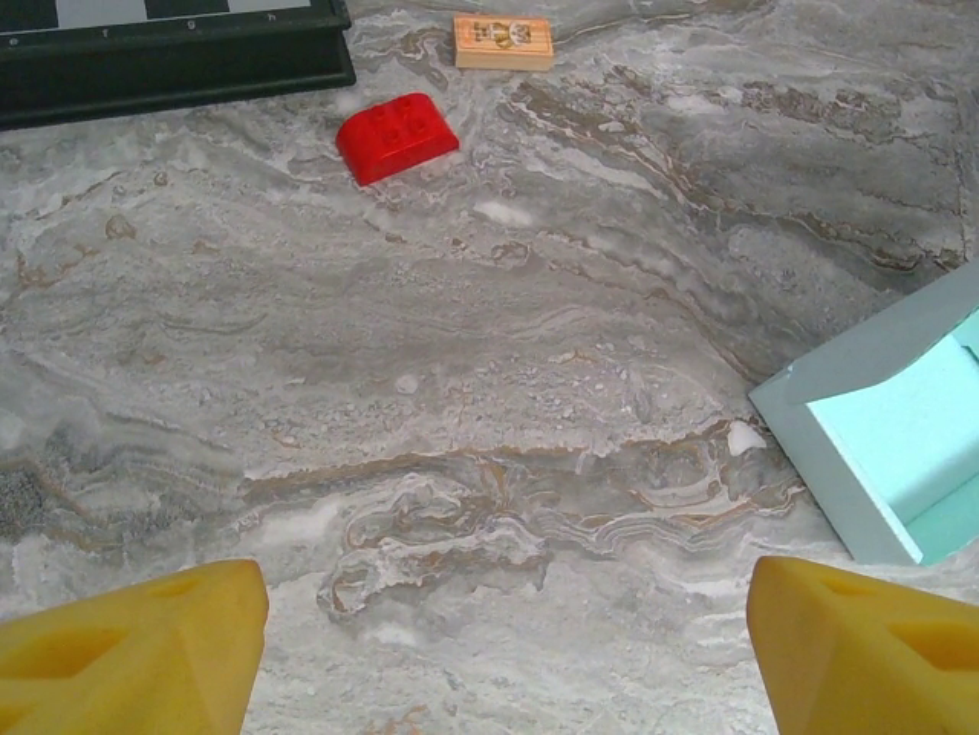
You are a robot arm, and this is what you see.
**Question:** Does the red block surpass 8.1 cm in width?
[A] No [B] Yes
**Answer:** A

**Question:** What's the span of the red block along its longest direction?
[A] 11.8 cm [B] 2.9 cm [C] 5.9 cm [D] 1.5 cm
**Answer:** C

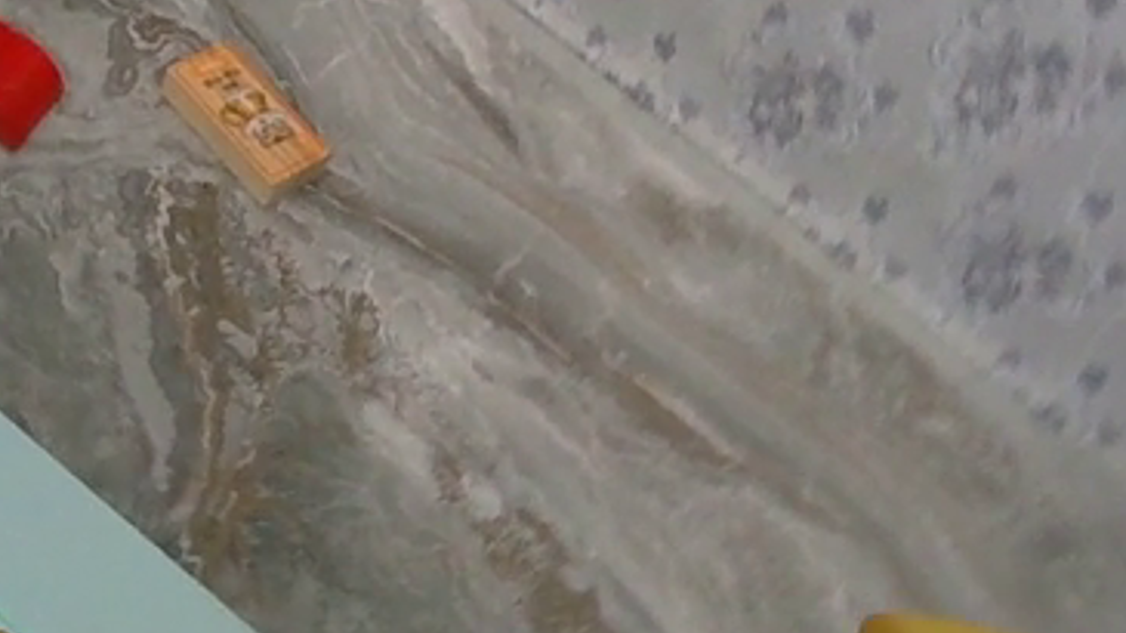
**Question:** What's the span of the wooden block located at (220,94) along its longest direction?
[A] 6.2 cm [B] 10.0 cm
**Answer:** A

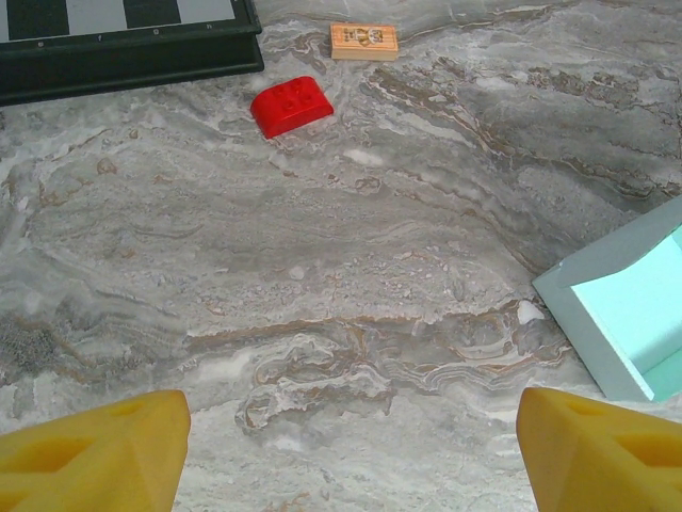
**Question:** What's the span of the glossy red plastic block along its longest direction?
[A] 2.8 cm [B] 6.0 cm
**Answer:** B

